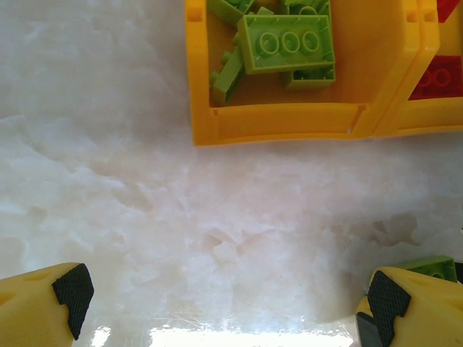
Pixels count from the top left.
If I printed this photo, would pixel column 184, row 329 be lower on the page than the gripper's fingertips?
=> yes
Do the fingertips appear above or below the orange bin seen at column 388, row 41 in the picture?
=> below
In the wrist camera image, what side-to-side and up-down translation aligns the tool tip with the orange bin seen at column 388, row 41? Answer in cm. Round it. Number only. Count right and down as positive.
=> [9, -7]
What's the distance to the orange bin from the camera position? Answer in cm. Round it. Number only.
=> 16
